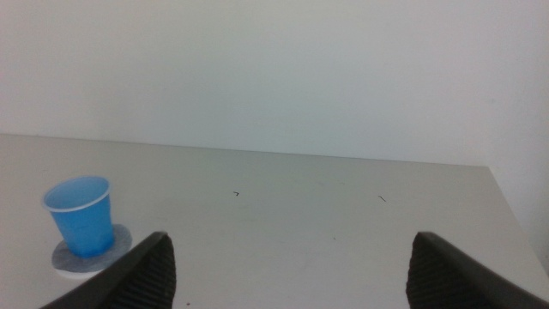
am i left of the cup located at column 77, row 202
no

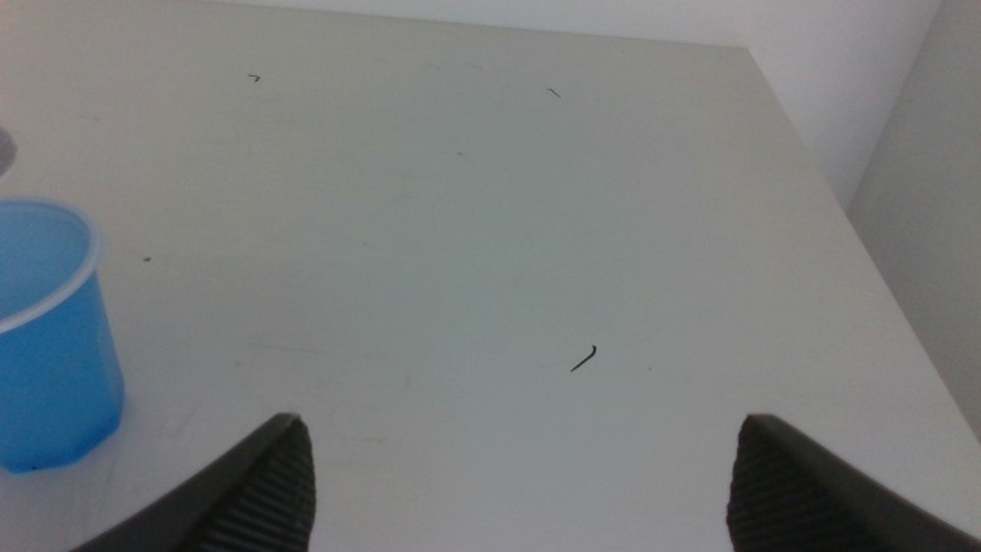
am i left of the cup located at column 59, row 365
no

